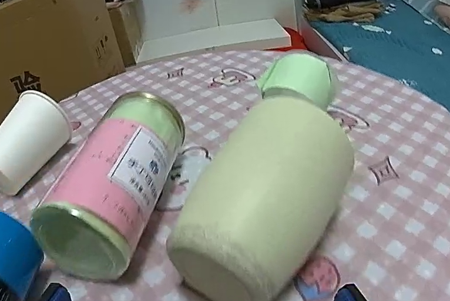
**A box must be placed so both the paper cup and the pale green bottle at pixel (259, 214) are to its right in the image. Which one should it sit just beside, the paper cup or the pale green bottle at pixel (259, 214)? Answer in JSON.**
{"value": "the paper cup"}

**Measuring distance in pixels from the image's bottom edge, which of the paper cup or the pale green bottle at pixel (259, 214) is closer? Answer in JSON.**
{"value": "the pale green bottle"}

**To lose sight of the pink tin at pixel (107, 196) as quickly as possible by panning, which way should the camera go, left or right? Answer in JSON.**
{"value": "right"}

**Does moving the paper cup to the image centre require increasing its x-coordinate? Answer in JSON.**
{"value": "yes"}

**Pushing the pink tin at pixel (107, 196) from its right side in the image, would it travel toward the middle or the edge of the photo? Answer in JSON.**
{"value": "the edge"}

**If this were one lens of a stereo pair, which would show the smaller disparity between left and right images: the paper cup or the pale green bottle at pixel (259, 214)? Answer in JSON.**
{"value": "the paper cup"}

